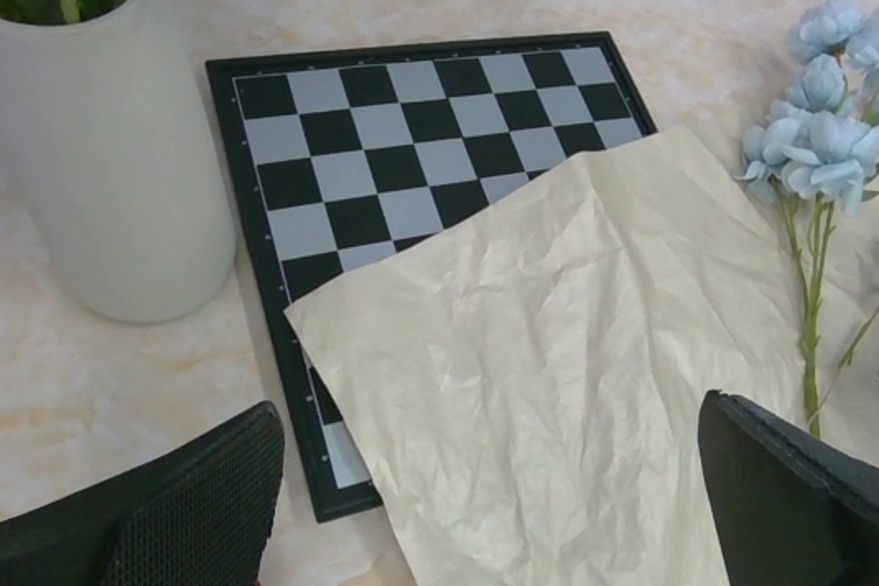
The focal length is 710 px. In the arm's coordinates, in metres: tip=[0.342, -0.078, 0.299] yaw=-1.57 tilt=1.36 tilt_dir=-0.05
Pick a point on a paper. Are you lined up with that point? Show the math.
Paper: at (530, 358)
Where the gripper would land if it went straight down: (381, 585)
Gap right in the picture ~ 0.075 m
Gap up in the picture ~ 0.127 m
Picture right, in the arm's axes = (cos(yaw), sin(yaw)) = (cos(-1.57), sin(-1.57)) = (0.001, -1.000)
Picture up, in the arm's axes = (-sin(yaw), cos(yaw)) = (1.000, 0.001)
Move = gap right * picture right + gap up * picture up = 0.075 * (0.001, -1.000) + 0.127 * (1.000, 0.001) = (0.127, -0.075) m
Goal = tip + move = (0.342, -0.078) + (0.127, -0.075) = (0.469, -0.153) m
Distance to move = sqrt(0.127**2 + (-0.075)**2) = 0.147 m
Lined up (within 0.02 m)? 0.147 >= 0.02, so no
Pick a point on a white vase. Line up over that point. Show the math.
White vase: at (84, 89)
Where the gripper would land if it went straight down: (381, 585)
Gap right in the picture ~ -0.137 m
Gap up in the picture ~ 0.139 m
Picture right, in the arm's axes = (cos(yaw), sin(yaw)) = (cos(-1.57), sin(-1.57)) = (0.001, -1.000)
Picture up, in the arm's axes = (-sin(yaw), cos(yaw)) = (1.000, 0.001)
Move = gap right * picture right + gap up * picture up = -0.137 * (0.001, -1.000) + 0.139 * (1.000, 0.001) = (0.139, 0.137) m
Goal = tip + move = (0.342, -0.078) + (0.139, 0.137) = (0.481, 0.059) m
Distance to move = sqrt(0.139**2 + 0.137**2) = 0.195 m
Lined up before the move (within 0.02 m)? 0.195 >= 0.02, so no
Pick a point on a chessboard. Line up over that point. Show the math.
Chessboard: at (379, 139)
Where the gripper would land if it went straight down: (381, 585)
Gap right in the picture ~ -0.029 m
Gap up in the picture ~ 0.283 m
Picture right, in the arm's axes = (cos(yaw), sin(yaw)) = (cos(-1.57), sin(-1.57)) = (0.001, -1.000)
Picture up, in the arm's axes = (-sin(yaw), cos(yaw)) = (1.000, 0.001)
Move = gap right * picture right + gap up * picture up = -0.029 * (0.001, -1.000) + 0.283 * (1.000, 0.001) = (0.283, 0.029) m
Goal = tip + move = (0.342, -0.078) + (0.283, 0.029) = (0.625, -0.049) m
Distance to move = sqrt(0.283**2 + 0.029**2) = 0.284 m
Lined up before the move (within 0.02 m)? 0.284 >= 0.02, so no
